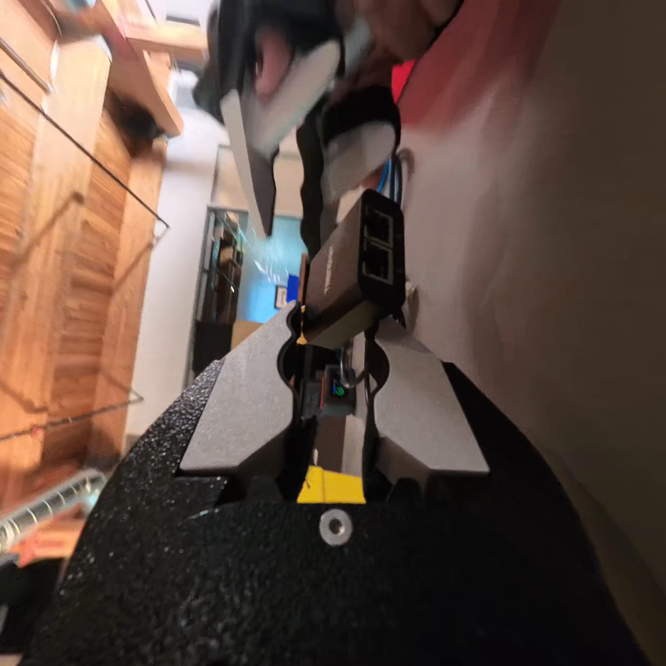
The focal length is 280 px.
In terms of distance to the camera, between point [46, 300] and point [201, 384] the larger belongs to point [46, 300].
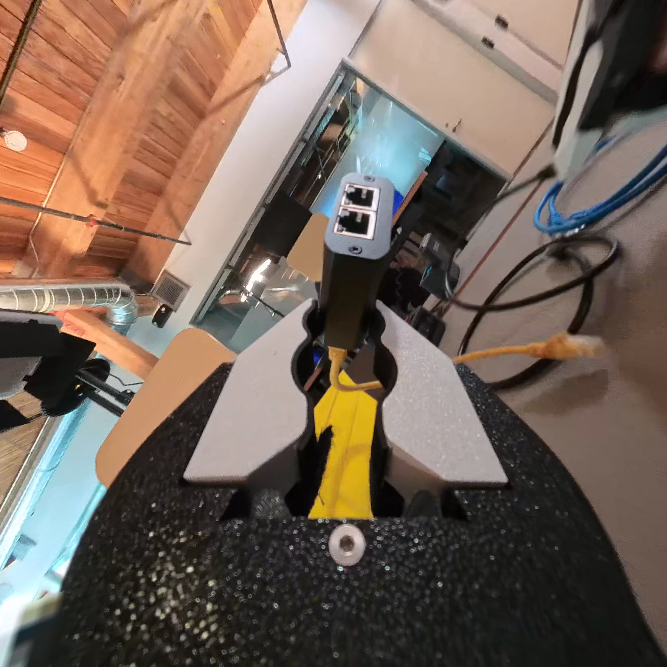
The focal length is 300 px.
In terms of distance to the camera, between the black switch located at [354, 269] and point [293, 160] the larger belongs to point [293, 160].
